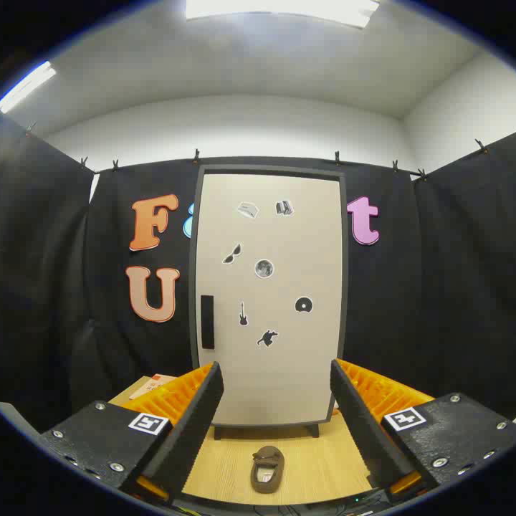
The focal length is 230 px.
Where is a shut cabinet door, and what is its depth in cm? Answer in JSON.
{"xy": [270, 287], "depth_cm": 54.2}
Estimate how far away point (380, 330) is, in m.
1.10
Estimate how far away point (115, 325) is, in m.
1.05
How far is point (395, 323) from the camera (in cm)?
108.6
